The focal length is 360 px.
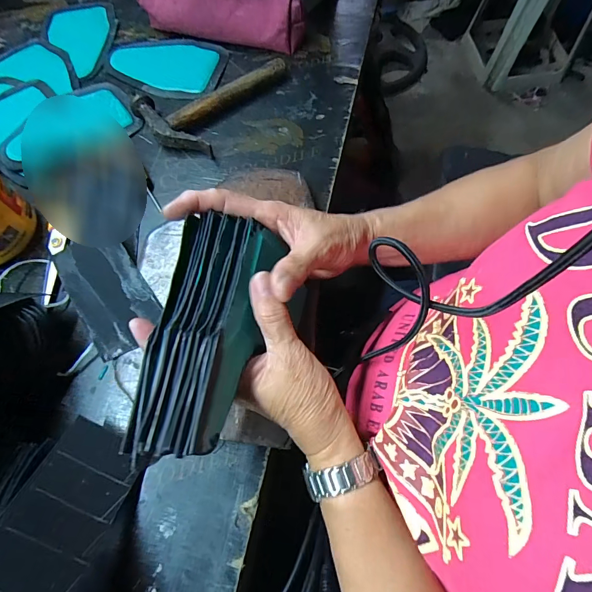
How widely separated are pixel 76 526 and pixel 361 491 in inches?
7.87

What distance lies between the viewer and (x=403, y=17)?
5.124 ft

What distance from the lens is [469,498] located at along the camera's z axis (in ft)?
0.576

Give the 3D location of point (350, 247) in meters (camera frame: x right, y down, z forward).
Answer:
(0.043, -0.038, 0.286)

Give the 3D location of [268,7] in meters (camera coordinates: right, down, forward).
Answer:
(-0.035, -0.361, 0.455)

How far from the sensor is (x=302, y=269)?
0.249m

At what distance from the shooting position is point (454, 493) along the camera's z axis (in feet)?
0.605

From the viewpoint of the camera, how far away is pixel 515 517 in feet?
0.506

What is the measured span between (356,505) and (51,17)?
0.725 metres

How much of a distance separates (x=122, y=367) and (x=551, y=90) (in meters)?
1.743

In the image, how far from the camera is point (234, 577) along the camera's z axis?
268 millimetres

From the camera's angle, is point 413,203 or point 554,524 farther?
point 413,203

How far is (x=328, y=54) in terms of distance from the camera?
48.7 centimetres

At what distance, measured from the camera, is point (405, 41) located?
1511 millimetres

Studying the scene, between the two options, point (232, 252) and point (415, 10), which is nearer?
point (232, 252)

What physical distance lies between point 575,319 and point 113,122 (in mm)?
500

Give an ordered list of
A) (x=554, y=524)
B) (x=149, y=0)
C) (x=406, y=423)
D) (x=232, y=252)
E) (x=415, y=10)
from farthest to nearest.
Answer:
(x=415, y=10) > (x=149, y=0) > (x=232, y=252) > (x=406, y=423) > (x=554, y=524)

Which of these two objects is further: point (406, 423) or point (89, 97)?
point (89, 97)

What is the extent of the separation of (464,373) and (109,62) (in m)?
0.580

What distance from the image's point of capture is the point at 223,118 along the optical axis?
44.2cm

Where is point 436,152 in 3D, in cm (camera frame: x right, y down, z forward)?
(49.7, -50.8, 128.4)

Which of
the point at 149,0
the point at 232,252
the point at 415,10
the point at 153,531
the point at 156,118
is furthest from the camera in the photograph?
the point at 415,10

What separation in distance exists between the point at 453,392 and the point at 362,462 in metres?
0.079
